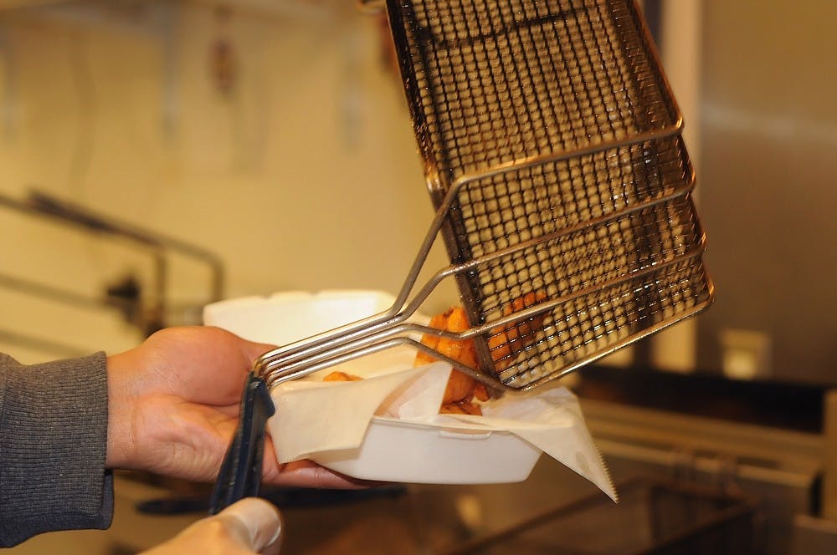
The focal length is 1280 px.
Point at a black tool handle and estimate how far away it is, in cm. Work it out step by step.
Position in the image: (244, 449)
Endpoints: (223, 509), (263, 380)
Size in the image = √((263 - 223)² + (509 - 380)²) = 135 px
Actual size ≈ 7.7 cm
Depth = focal length · actual size / size in the image = 1280 · 7.7 / 135 = 73.0 cm
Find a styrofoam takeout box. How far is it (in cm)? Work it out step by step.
Position in the image: (382, 434)
Endpoints: (238, 298), (515, 481)
Size in the image = √((515 - 238)² + (481 - 298)²) = 332 px
Actual size ≈ 21.0 cm
Depth = focal length · actual size / size in the image = 1280 · 21.0 / 332 = 81.0 cm
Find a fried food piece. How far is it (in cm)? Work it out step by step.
Position in the image: (516, 330)
Endpoints: (495, 364), (540, 291)
Size in the image = √((540 - 495)² + (364 - 291)²) = 86 px
Actual size ≈ 5.3 cm
Depth = focal length · actual size / size in the image = 1280 · 5.3 / 86 = 78.9 cm
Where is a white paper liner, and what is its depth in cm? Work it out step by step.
Position in the image: (418, 403)
Endpoints: (273, 398), (587, 430)
Size in the image = √((587 - 273)² + (430 - 398)²) = 316 px
Actual size ≈ 19.3 cm
Depth = focal length · actual size / size in the image = 1280 · 19.3 / 316 = 78.2 cm
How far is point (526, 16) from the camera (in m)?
0.823
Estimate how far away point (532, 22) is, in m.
0.823
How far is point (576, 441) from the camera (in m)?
0.791
